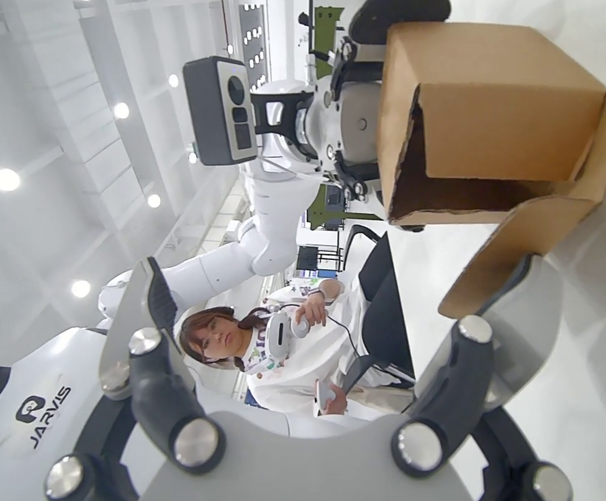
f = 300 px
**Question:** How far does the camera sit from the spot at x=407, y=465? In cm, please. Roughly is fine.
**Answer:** 6 cm

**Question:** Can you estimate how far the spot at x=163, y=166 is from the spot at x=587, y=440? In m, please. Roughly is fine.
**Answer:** 6.27 m

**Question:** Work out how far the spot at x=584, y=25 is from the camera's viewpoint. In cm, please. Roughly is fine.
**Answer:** 11 cm

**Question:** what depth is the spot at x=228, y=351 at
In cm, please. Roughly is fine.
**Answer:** 106 cm

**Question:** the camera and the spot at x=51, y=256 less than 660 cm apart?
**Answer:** yes

